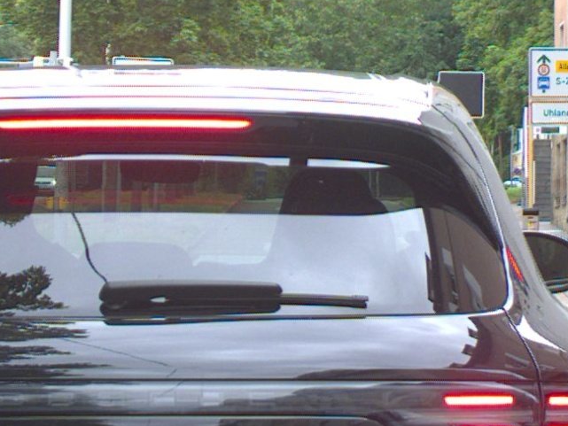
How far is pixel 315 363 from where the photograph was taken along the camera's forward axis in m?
4.95

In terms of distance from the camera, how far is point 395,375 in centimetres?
488

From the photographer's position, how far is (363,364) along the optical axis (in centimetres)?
500

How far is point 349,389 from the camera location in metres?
4.93

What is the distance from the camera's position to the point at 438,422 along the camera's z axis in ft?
16.3

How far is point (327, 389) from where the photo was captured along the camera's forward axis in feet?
16.0

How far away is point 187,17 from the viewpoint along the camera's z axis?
63.1 m
